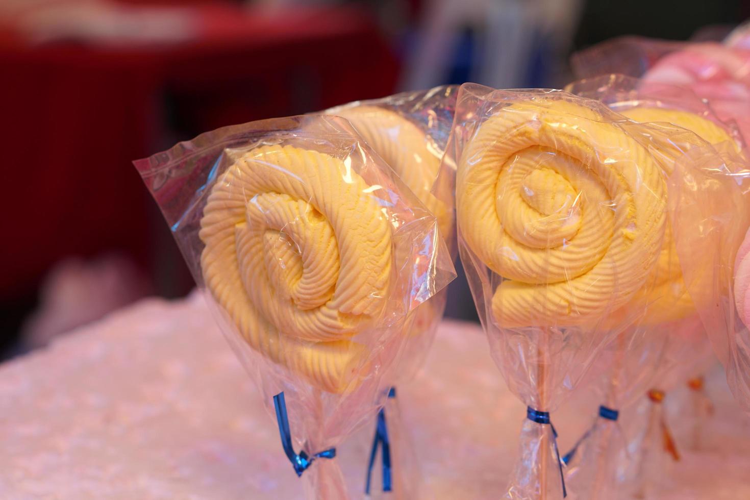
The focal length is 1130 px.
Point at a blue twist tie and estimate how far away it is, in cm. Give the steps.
Pixel: (385, 450)
Opposite edges: (368, 494), (392, 386)
Apparent size = sqrt((392 - 368)^2 + (494 - 386)^2) = 111 px
Physical size ≈ 4.4 cm
Depth = focal length * physical size / apparent size = 1130 * 4.4 / 111 = 44.8 cm
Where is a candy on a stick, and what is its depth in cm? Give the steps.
Pixel: (298, 258)
Opposite edges: (263, 148), (339, 391)
Apparent size = sqrt((339 - 263)^2 + (391 - 148)^2) = 255 px
Physical size ≈ 8.7 cm
Depth = focal length * physical size / apparent size = 1130 * 8.7 / 255 = 38.6 cm
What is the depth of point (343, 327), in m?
0.380
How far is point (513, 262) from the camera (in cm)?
38.4
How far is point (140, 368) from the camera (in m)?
0.569
